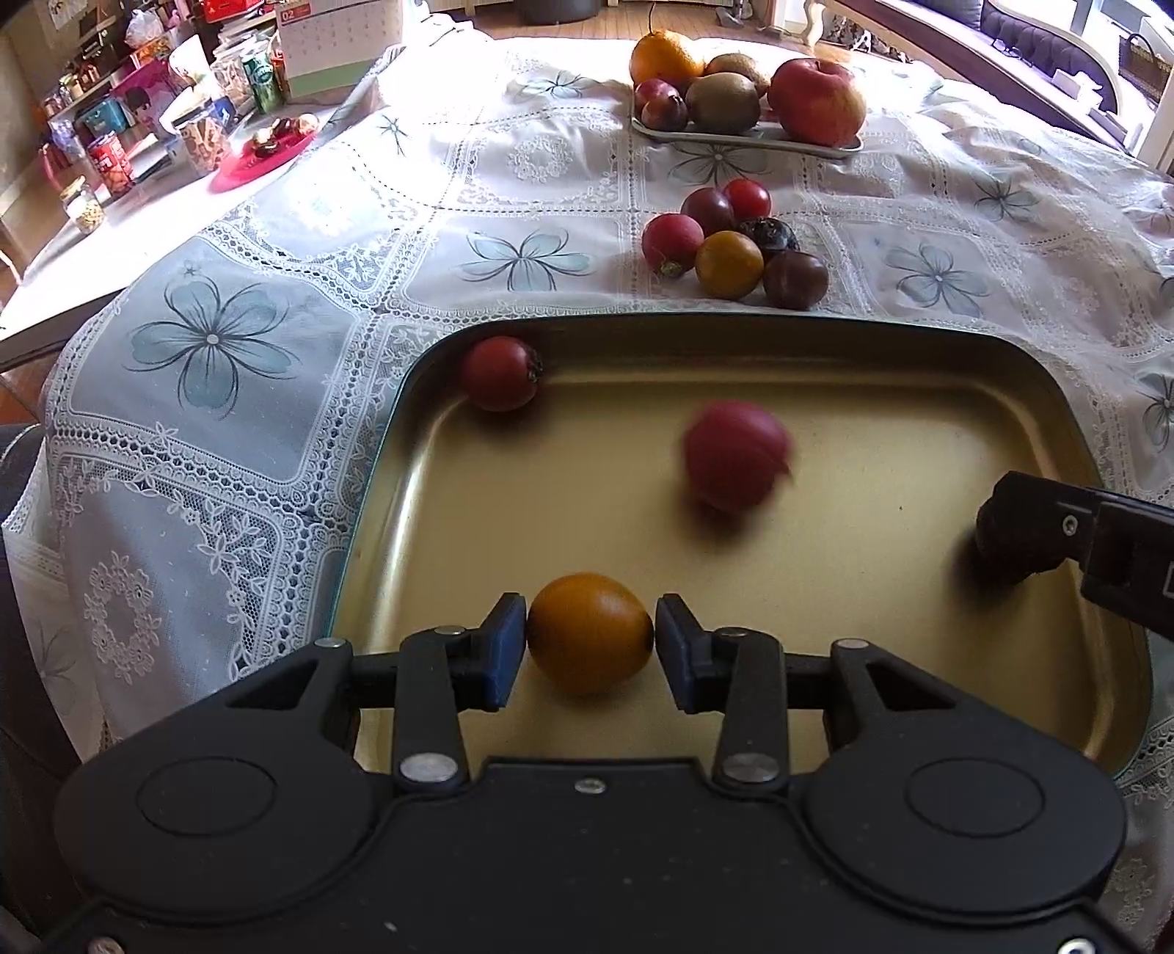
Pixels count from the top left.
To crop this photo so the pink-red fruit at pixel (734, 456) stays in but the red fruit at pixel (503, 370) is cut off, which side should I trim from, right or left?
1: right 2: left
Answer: 2
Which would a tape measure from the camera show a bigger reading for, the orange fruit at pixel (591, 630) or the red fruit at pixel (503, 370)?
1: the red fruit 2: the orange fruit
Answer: 1
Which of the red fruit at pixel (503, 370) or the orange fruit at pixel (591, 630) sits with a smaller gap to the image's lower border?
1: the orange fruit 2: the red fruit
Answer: 1
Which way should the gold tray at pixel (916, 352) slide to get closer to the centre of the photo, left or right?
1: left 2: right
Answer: 1
